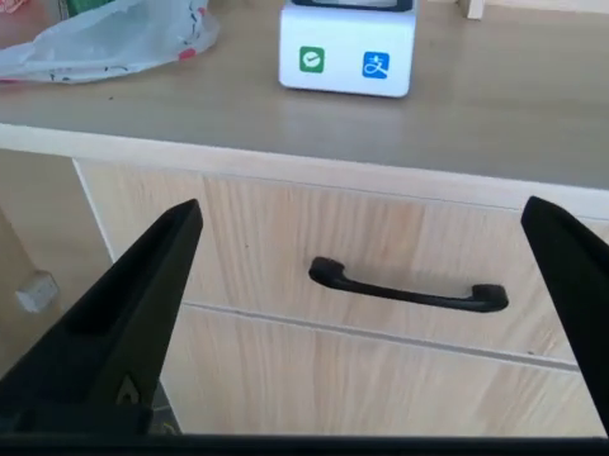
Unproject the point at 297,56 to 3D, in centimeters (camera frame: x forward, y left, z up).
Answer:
(27.3, 0.4, 11.3)

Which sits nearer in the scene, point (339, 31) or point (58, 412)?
point (58, 412)

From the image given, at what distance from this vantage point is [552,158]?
213 millimetres

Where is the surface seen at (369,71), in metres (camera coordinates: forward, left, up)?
(0.266, -0.043, 0.102)

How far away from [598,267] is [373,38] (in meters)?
0.22

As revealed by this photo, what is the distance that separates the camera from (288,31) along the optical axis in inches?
10.60

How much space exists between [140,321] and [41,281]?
1.41 meters

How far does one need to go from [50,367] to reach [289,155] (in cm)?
16.9

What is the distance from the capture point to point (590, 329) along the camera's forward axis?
0.285ft

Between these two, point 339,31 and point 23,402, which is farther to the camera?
point 339,31

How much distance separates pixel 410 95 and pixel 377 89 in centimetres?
2.3

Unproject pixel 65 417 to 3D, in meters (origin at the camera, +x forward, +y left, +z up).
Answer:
(0.061, 0.034, -0.027)

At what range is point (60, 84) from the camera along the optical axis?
11.75 inches

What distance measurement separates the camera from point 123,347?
7.5 centimetres

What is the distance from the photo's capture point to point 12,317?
1.23 meters

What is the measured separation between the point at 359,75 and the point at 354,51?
1.5 centimetres

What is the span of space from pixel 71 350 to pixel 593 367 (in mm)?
103

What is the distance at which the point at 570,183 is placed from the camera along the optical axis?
0.650 feet

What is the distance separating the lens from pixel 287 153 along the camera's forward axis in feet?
0.73

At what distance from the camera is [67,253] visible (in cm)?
117.4
